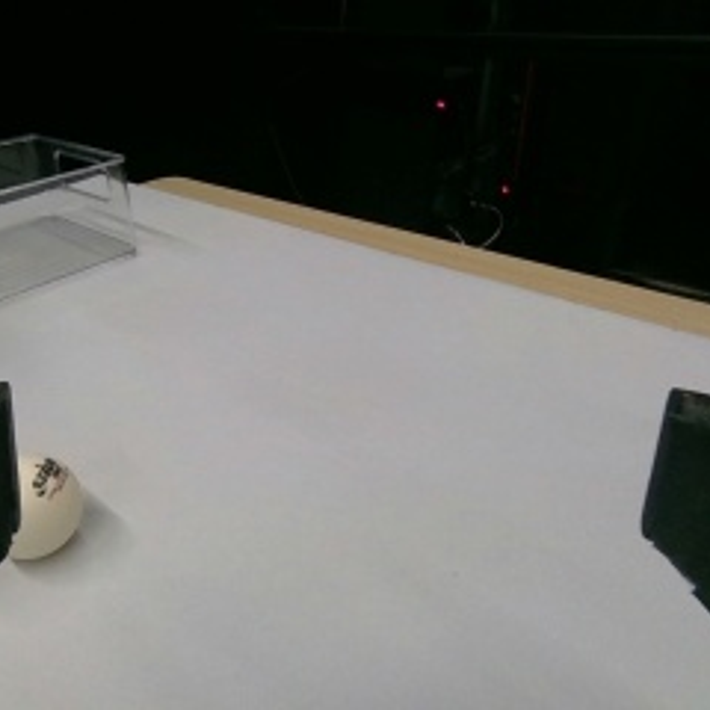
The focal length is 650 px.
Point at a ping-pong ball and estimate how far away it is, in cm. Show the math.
Pixel: (51, 492)
Opposite edges: (43, 554), (52, 460)
Size in the image = √((52 - 43)² + (554 - 460)²) = 94 px
Real size ≈ 3.5 cm
Distance from the camera = focal length · real size / size in the image = 650 · 3.5 / 94 = 24.2 cm
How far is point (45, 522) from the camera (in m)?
0.234
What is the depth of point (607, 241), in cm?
136.6
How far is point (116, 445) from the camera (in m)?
0.311
